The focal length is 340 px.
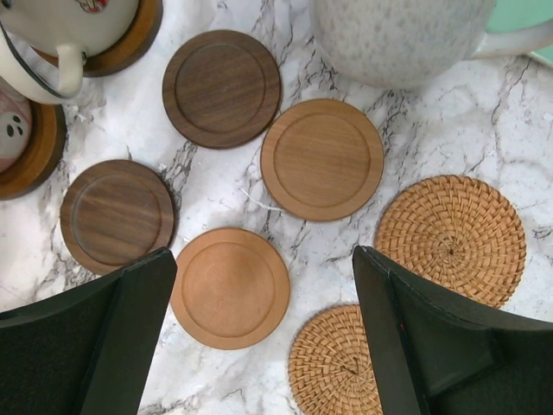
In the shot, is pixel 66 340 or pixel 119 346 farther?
pixel 119 346

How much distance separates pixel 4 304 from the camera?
0.264 meters

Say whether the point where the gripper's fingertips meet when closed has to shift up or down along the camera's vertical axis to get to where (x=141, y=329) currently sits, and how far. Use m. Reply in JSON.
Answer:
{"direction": "down", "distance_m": 0.021}

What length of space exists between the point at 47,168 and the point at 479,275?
1.089 ft

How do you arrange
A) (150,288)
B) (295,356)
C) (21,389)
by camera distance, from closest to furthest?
(21,389)
(150,288)
(295,356)

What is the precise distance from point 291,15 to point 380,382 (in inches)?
9.94

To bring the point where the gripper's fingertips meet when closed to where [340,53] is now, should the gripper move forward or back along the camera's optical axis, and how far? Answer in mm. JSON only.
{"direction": "forward", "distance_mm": 27}

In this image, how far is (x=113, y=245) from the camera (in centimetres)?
25.4

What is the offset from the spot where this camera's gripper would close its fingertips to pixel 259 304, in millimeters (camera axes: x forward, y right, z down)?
(99, -7, 49)

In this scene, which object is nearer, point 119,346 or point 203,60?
point 119,346

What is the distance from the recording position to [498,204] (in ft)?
0.797

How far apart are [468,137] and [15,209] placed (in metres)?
0.353

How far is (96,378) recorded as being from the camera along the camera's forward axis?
0.278 feet

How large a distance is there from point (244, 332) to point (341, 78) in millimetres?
202

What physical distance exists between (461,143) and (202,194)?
0.197m

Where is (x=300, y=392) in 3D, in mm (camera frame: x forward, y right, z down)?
(248, 15, 133)

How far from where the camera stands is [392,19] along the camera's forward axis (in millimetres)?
149

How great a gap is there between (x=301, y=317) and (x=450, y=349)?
0.193 meters

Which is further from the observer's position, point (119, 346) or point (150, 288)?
point (150, 288)

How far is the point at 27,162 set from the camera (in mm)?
252

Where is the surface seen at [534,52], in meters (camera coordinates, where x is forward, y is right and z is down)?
(0.239, 0.182, -0.114)

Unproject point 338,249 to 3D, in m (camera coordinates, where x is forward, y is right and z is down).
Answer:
(0.252, 0.044, 0.028)

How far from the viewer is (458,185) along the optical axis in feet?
0.799

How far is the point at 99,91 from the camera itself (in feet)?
0.860

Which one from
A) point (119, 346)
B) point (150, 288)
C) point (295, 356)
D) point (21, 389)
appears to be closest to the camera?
point (21, 389)

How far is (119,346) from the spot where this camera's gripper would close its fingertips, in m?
0.068

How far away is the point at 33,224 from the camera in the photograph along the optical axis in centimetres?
26.4
